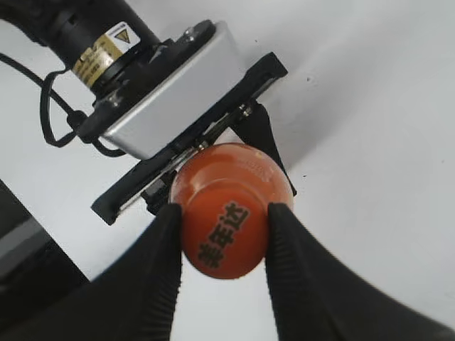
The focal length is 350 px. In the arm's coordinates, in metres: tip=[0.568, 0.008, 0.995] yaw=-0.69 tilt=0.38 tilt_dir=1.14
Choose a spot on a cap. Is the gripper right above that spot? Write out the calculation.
Cap: at (224, 227)
Where the gripper would land: (225, 231)
Gap right in the picture ≈ 0.001 m
Gap up in the picture ≈ 0.006 m
Picture right, in the arm's axes = (cos(yaw), sin(yaw)) = (cos(-0.69), sin(-0.69)) = (0.771, -0.637)
Picture up, in the arm's axes = (-sin(yaw), cos(yaw)) = (0.637, 0.771)
Move = gap right * picture right + gap up * picture up = 0.001 * (0.771, -0.637) + 0.006 * (0.637, 0.771) = (0.005, 0.004) m
Goal = tip + move = (0.568, 0.008) + (0.005, 0.004) = (0.573, 0.012) m
Distance to move = sqrt(0.005^2 + 0.004^2) = 0.006 m
Lined up (within 0.02 m)? 0.006 < 0.02, so yes
